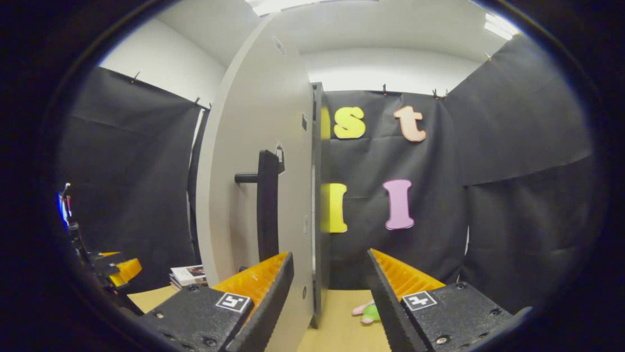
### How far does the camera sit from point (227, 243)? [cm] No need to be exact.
about 14 cm

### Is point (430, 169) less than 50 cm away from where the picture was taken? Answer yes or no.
no

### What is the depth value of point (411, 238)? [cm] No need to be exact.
about 72 cm

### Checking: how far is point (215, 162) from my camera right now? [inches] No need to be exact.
about 6 in

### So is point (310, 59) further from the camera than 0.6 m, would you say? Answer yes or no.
yes

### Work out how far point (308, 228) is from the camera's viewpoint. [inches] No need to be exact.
about 16 in

